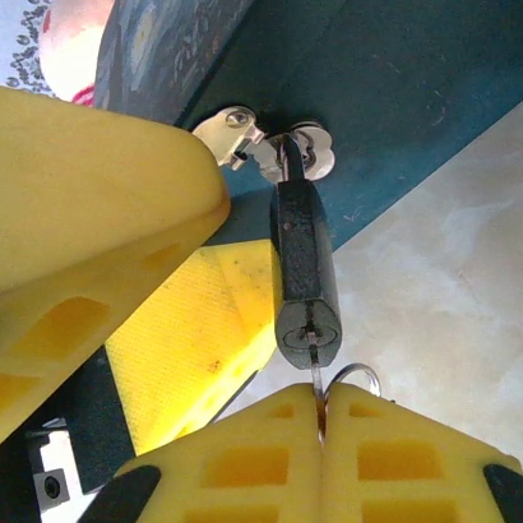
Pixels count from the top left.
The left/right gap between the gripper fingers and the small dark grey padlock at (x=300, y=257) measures 0.3 centimeters left.
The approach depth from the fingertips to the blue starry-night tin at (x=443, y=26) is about 3.9 centimeters.
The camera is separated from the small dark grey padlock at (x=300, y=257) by 9.1 centimeters.
